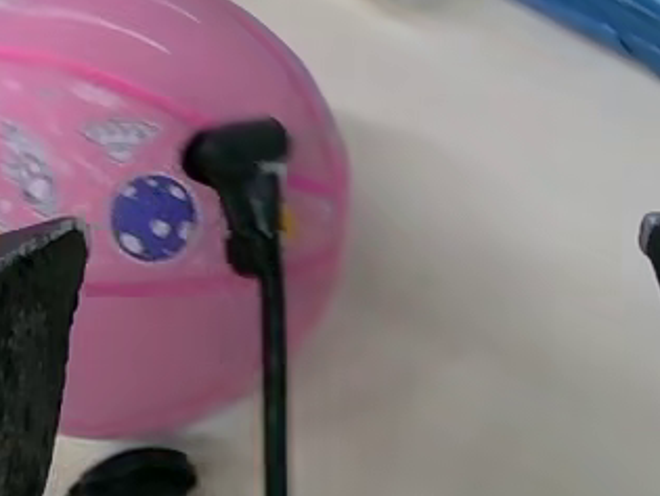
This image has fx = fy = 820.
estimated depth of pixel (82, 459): 32.7 centimetres
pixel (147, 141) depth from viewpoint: 23.0 centimetres
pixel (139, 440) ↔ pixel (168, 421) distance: 4.7 centimetres
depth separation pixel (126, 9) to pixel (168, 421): 3.9 centimetres
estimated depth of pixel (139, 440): 32.4 centimetres
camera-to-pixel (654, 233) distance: 10.2 centimetres
